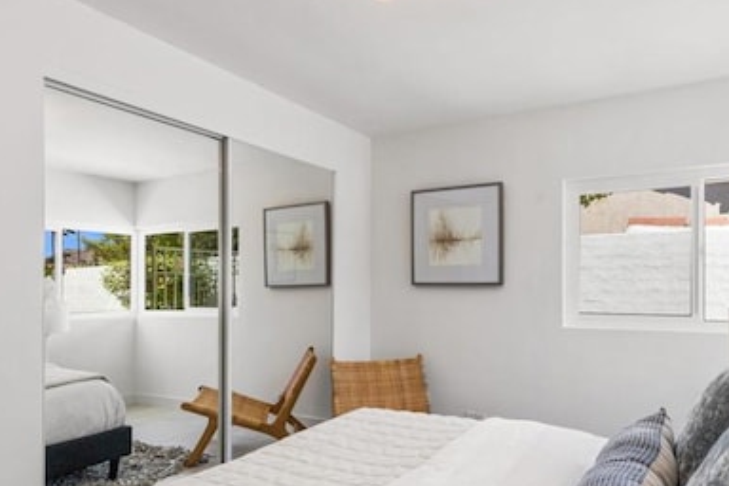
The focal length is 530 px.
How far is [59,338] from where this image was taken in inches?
94.0

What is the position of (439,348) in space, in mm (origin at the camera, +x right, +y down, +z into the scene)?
(579, 806, 3920)

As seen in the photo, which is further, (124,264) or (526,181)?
(526,181)

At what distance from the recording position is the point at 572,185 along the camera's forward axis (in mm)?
3548

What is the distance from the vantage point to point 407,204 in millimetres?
4194

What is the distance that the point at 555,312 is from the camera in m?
3.45

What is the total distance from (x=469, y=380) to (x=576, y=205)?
1.45m

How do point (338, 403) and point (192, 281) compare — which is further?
point (338, 403)

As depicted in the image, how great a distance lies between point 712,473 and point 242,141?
9.91ft

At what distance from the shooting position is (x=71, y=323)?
244 cm

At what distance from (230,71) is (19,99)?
1.19 metres

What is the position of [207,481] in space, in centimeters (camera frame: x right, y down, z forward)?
(-48, 74, 164)

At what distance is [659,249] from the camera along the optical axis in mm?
3284

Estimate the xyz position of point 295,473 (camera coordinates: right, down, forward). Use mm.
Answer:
(-220, 757, 1700)

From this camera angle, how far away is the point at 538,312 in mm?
3518

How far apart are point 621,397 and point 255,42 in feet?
9.72

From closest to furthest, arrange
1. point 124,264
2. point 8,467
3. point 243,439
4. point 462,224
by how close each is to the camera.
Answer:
point 8,467
point 124,264
point 243,439
point 462,224

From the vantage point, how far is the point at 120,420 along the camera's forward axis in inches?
104

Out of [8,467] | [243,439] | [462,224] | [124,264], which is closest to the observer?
[8,467]

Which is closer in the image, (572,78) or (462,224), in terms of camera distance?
(572,78)

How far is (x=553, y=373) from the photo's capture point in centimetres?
341

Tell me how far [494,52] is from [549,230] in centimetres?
128

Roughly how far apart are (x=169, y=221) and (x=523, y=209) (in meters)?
2.25
